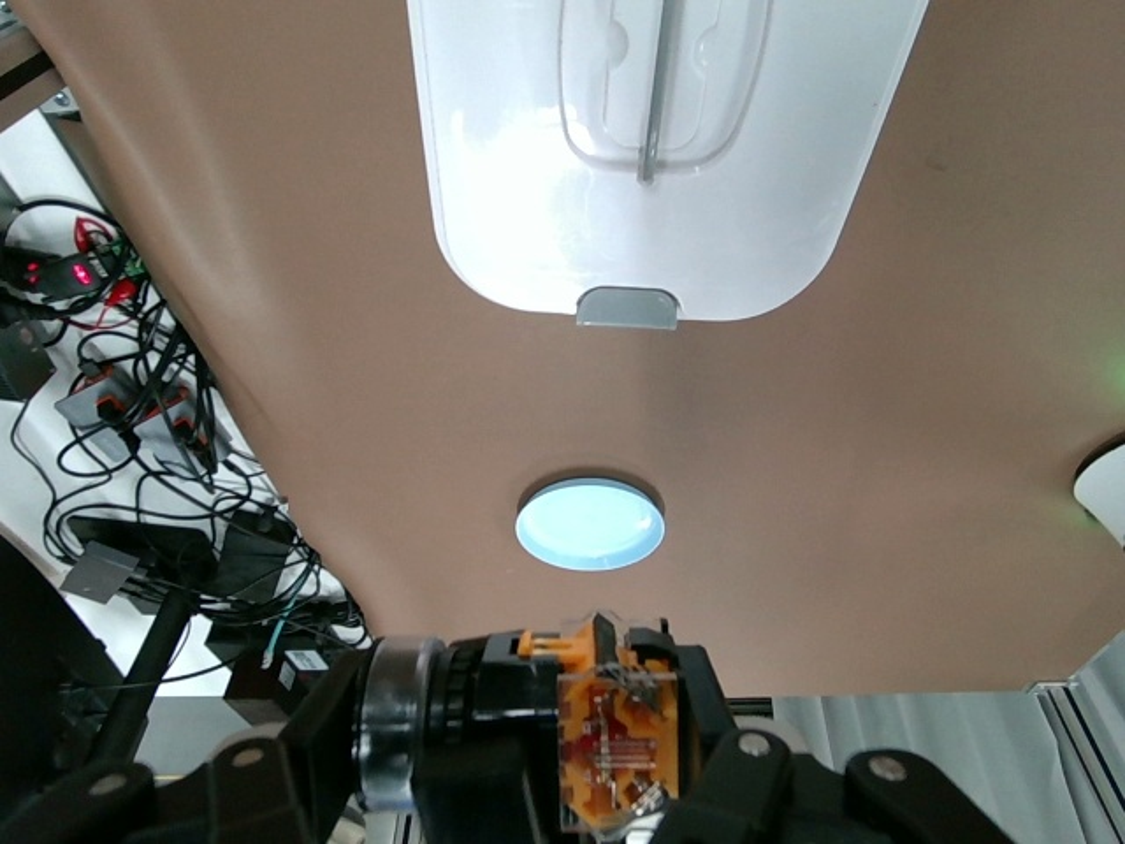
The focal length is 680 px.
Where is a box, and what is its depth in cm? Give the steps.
Pixel: (528, 211)
Edge pixels: (426, 160), (869, 160)
Apparent size = 869 - 426 = 443 px
Actual size: about 23.7 cm
Depth = focal length * actual size / apparent size = 680 * 23.7 / 443 = 36.4 cm
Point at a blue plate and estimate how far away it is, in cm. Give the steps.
Pixel: (591, 523)
Edge pixels: (515, 523), (663, 523)
Apparent size = 663 - 515 = 148 px
Actual size: about 18.3 cm
Depth = focal length * actual size / apparent size = 680 * 18.3 / 148 = 84.1 cm
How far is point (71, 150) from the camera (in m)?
0.54
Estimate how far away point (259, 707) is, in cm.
107.2
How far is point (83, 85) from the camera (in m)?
0.48
